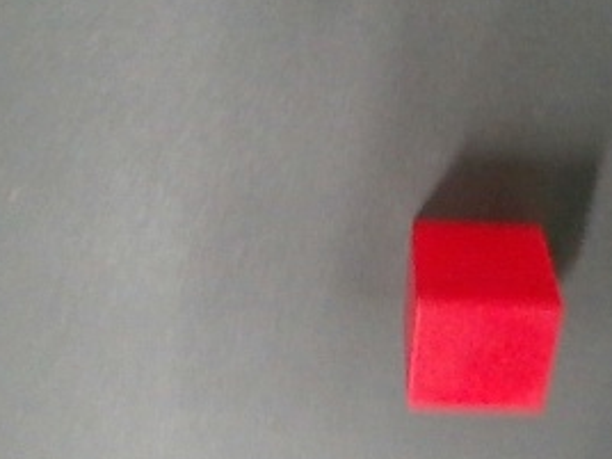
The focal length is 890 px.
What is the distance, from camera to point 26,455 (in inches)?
11.62

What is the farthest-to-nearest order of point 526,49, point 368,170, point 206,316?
point 206,316 > point 368,170 > point 526,49

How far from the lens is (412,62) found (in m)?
0.211

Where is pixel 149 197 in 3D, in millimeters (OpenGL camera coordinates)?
(-40, 8, -237)

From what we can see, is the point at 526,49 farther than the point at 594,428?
No

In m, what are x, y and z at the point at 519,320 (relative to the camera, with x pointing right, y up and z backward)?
(0.050, -0.021, -0.203)

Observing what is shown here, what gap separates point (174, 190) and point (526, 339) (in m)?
0.098

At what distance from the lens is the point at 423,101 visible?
21.6cm

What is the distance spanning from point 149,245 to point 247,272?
0.027 metres

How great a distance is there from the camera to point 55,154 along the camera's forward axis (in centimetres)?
23.2

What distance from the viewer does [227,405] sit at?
0.909 feet

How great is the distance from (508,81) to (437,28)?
22 mm

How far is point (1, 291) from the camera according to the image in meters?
0.258

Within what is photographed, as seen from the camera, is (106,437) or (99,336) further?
(106,437)

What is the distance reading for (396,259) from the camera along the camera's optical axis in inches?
9.53

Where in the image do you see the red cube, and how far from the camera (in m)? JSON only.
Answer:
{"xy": [482, 318], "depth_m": 0.203}

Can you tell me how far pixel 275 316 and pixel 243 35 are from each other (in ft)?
0.277

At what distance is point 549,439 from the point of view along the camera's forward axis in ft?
0.908
